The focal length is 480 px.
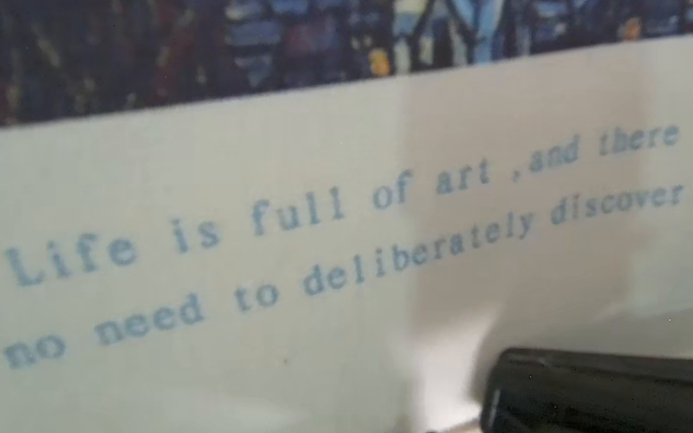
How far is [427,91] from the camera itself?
0.07 metres

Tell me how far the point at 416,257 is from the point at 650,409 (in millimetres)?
43

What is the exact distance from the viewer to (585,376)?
83 mm

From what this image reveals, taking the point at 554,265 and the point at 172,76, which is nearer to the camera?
the point at 172,76

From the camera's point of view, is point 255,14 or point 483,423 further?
point 483,423

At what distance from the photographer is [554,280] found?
9.4 cm

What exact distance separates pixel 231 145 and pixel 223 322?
0.03 m

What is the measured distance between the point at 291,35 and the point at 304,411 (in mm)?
63

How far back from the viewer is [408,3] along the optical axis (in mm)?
65

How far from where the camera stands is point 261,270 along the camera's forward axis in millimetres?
79

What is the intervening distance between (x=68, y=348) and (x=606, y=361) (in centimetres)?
8.8

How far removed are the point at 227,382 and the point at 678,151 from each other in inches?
3.57

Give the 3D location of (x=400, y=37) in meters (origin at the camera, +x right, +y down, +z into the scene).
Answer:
(0.008, -0.023, 0.067)

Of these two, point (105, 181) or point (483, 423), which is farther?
point (483, 423)

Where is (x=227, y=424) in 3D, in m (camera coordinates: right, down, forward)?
(-0.020, 0.033, 0.090)

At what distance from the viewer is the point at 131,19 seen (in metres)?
0.06

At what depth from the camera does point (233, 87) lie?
0.215ft

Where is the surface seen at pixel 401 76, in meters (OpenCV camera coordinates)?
(0.008, -0.019, 0.069)

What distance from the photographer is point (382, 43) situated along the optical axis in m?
0.07

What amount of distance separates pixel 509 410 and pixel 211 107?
75 millimetres

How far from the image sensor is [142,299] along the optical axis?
7.7 centimetres
